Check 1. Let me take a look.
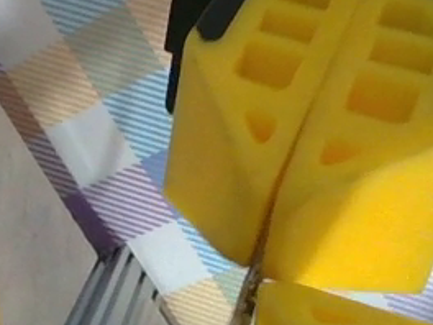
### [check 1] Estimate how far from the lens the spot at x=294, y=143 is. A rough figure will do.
Around 0.10 m

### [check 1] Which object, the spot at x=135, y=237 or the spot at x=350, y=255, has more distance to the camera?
The spot at x=135, y=237

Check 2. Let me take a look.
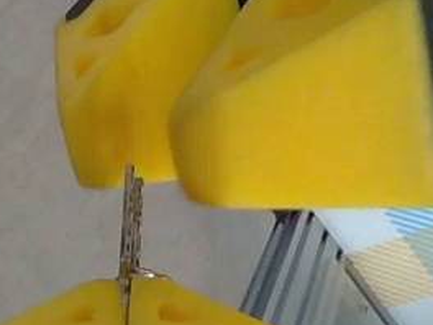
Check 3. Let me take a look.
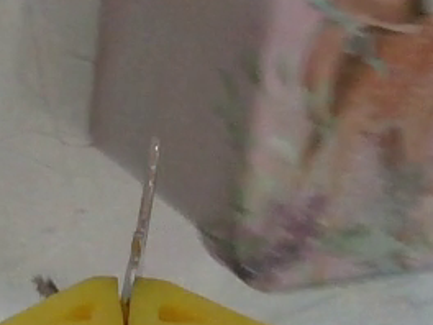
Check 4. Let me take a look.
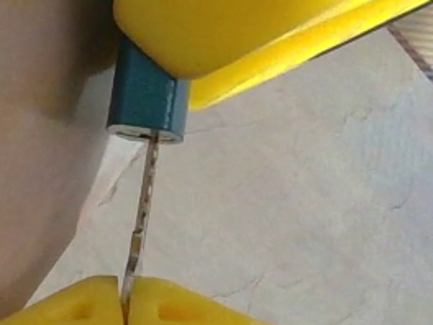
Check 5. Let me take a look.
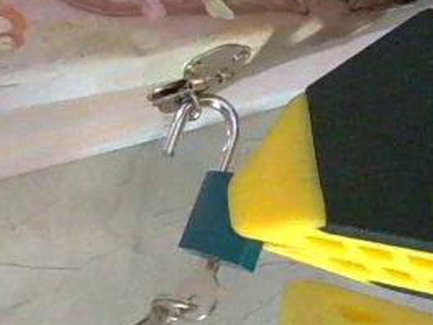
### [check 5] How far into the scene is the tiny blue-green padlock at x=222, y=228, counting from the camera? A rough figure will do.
Around 0.18 m

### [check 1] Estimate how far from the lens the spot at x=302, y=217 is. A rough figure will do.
Around 0.10 m

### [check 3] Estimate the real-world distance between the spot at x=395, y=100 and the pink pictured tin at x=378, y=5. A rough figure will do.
Around 0.02 m

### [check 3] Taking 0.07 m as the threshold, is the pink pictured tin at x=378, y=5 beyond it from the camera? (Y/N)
Y

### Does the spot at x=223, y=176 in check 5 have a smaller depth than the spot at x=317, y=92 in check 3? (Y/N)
N

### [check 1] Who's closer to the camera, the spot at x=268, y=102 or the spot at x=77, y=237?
The spot at x=268, y=102

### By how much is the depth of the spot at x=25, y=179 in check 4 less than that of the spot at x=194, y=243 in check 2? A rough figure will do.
0.54 m

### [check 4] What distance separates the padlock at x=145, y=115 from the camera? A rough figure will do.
Around 0.09 m

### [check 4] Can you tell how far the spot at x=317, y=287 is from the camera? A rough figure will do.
Around 0.35 m

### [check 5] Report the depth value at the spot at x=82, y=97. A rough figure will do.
Around 0.16 m

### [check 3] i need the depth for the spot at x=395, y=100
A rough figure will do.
Around 0.14 m

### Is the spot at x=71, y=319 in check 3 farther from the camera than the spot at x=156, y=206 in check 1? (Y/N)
N

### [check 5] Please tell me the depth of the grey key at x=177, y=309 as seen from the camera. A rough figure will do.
Around 0.23 m

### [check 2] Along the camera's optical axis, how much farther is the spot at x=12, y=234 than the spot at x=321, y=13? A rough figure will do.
Around 0.37 m

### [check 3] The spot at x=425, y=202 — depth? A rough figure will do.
Around 0.16 m

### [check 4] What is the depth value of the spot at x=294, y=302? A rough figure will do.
Around 0.34 m

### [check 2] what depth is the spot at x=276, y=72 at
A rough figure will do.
Around 0.09 m

